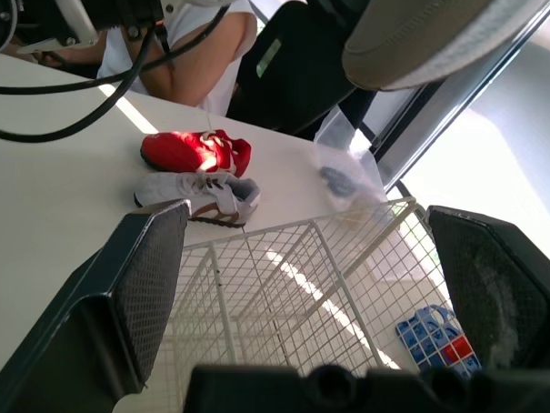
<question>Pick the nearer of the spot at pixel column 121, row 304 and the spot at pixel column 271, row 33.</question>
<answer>The spot at pixel column 121, row 304.</answer>
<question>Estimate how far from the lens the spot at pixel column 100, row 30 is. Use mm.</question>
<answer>221 mm.</answer>
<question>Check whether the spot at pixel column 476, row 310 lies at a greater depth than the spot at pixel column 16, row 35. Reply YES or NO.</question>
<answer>NO.</answer>
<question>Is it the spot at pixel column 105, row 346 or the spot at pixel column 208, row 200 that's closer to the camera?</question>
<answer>The spot at pixel column 105, row 346.</answer>
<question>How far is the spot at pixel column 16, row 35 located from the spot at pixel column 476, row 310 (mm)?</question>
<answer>246 mm.</answer>
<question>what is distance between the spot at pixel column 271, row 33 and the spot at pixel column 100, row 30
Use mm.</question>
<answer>989 mm.</answer>
